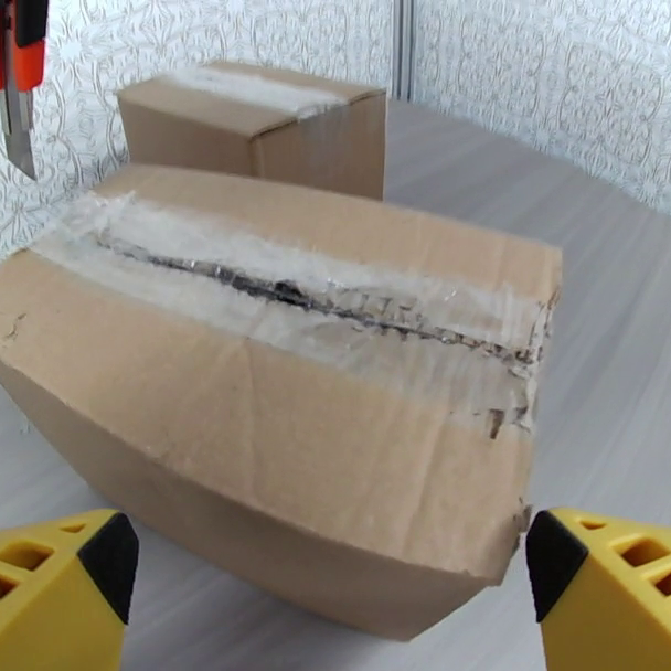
[request] Side offset from my fingertips to the box at pixel [300, 386]?
[reply] 1.0 cm left
[request] Q: lateral offset of the orange utility knife at pixel [13, 66] from the end effector's fingertips.
[reply] 12.0 cm left
[request] tell me up or down in the wrist image to point at the orange utility knife at pixel [13, 66]
[reply] up
[request] How far ahead along the tool axis is the box at pixel [300, 386] from the TCP?
[reply] 4.8 cm
[request] How far into the scene is the orange utility knife at pixel [13, 66], counting from the camera?
[reply] 12.1 cm
